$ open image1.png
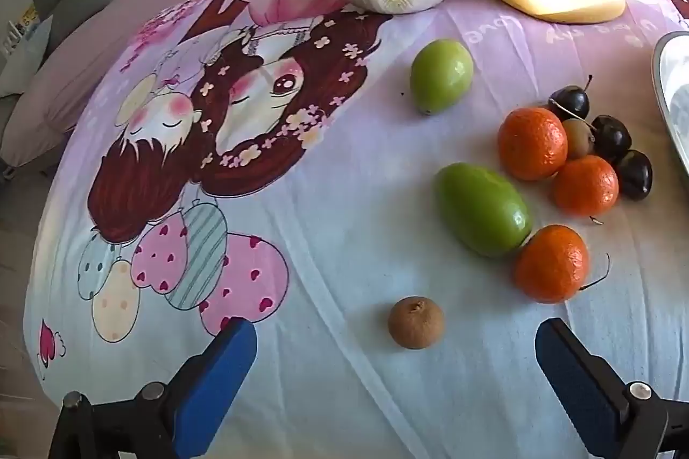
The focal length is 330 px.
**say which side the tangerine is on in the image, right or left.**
right

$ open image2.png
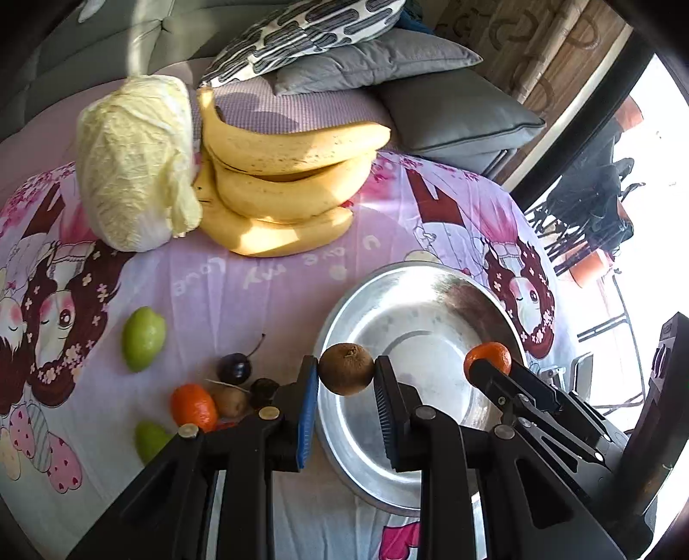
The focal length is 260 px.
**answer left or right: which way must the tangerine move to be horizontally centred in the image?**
right

